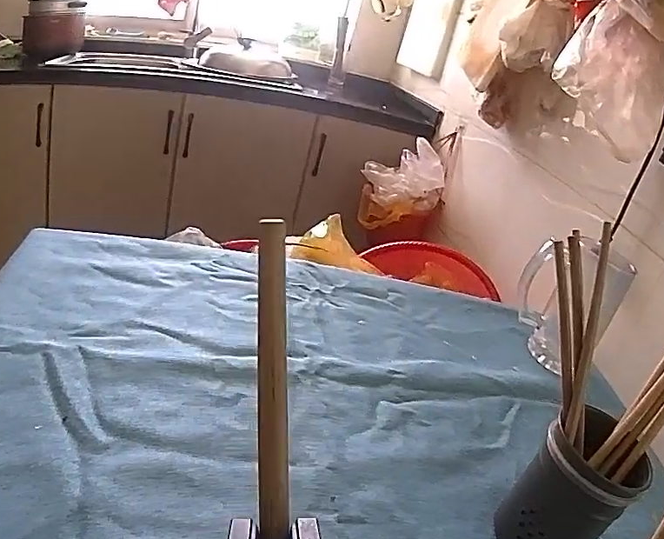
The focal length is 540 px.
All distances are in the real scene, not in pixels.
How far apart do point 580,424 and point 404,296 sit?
340mm

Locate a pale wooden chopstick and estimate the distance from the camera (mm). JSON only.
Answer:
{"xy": [270, 374], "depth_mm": 123}

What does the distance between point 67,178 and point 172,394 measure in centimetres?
126.5

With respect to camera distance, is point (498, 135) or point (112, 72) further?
point (112, 72)

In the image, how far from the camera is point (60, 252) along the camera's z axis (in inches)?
20.44

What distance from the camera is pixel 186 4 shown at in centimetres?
172.0

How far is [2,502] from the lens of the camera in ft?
0.814

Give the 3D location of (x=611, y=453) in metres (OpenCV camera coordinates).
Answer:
(0.201, 0.116, 0.324)

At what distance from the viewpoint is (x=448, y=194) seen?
55.16 inches

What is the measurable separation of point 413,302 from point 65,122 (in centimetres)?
117.7

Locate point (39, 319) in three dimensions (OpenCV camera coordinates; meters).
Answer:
(-0.250, 0.033, 0.411)

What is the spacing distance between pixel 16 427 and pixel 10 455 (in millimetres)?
27

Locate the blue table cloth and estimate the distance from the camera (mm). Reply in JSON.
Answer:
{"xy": [70, 443], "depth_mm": 305}

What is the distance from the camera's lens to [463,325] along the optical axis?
2.004 ft

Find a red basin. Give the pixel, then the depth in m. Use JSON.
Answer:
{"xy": [427, 265], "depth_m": 1.082}

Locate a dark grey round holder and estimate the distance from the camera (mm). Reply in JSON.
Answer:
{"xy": [570, 504], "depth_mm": 289}

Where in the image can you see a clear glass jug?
[614, 284]

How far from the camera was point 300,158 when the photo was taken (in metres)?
1.514

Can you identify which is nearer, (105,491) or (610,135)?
(105,491)

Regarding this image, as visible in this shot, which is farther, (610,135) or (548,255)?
(610,135)

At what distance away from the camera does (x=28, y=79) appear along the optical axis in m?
1.251

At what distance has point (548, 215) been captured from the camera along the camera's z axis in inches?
38.32
